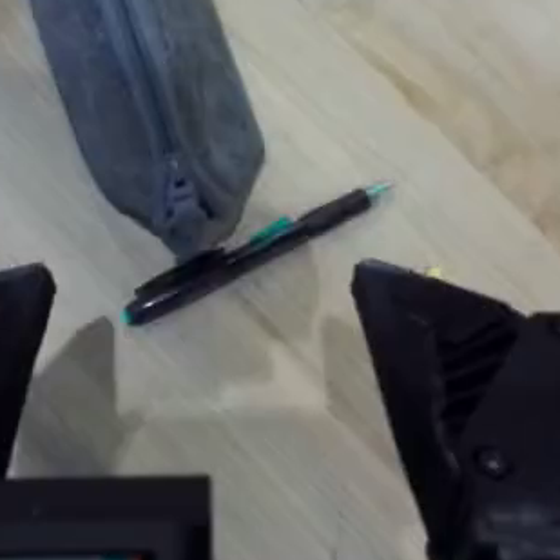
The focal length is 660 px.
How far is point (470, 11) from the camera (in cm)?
35.1
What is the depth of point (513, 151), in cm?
33.6
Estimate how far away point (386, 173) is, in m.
0.33
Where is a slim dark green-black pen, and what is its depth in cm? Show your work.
Position in the image: (251, 256)
Edges: (124, 314), (385, 183)
Apparent size = √((385 - 124)² + (314 - 183)²) = 292 px
Physical size ≈ 14.1 cm
Depth = focal length × physical size / apparent size = 660 × 14.1 / 292 = 31.9 cm
